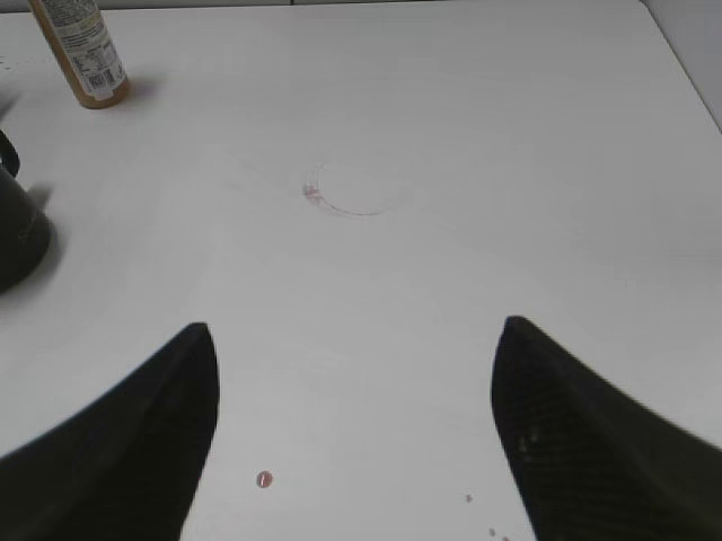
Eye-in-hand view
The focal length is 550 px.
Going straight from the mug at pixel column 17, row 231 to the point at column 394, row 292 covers 25.9 cm.
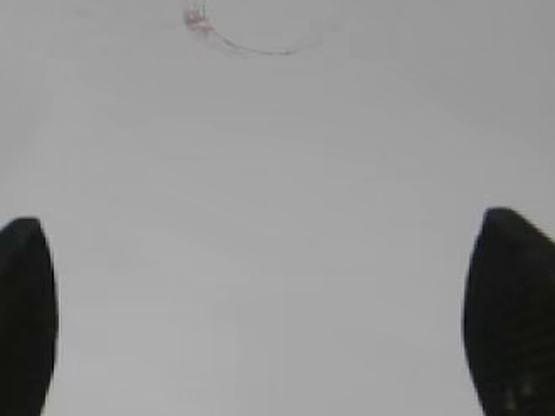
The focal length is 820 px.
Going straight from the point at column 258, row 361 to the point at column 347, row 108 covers 13.4 cm.
